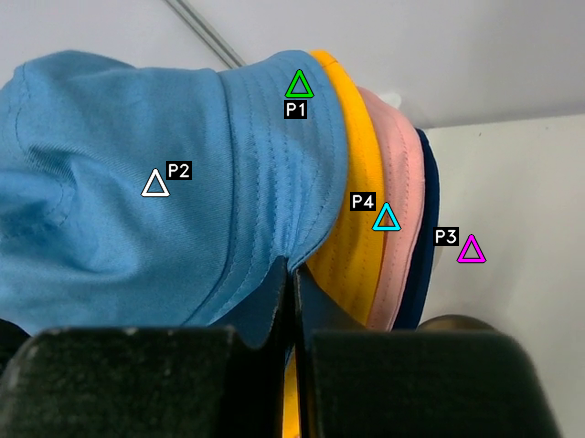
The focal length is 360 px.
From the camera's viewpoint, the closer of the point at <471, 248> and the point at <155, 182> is the point at <155, 182>.
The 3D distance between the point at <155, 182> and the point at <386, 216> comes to 92 mm.
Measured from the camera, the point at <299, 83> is 159 mm away.
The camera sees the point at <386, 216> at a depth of 147 mm.
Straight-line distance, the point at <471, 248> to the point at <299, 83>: 439 mm.
